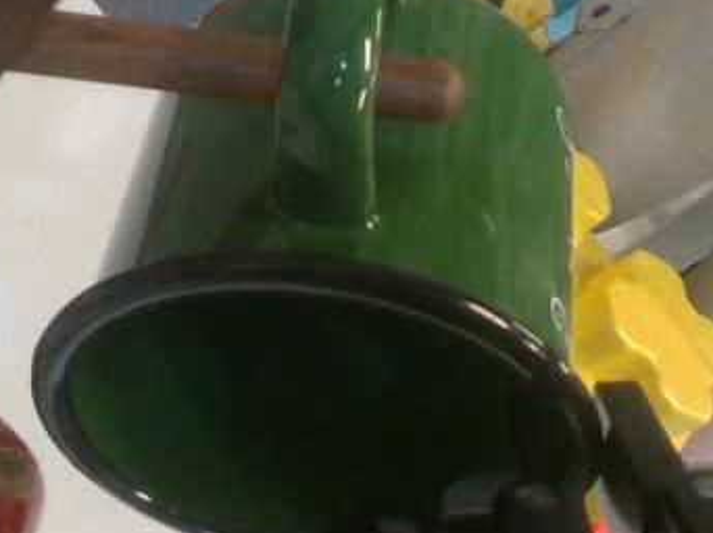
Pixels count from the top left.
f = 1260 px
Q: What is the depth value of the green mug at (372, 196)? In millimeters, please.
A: 160 millimeters
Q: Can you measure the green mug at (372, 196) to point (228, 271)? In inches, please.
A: 0.8 inches
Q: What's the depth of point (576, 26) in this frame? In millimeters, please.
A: 1032 millimeters
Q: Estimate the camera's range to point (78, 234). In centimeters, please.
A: 50.8 centimeters
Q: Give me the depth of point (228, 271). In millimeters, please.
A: 157 millimeters
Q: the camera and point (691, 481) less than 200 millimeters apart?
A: Yes
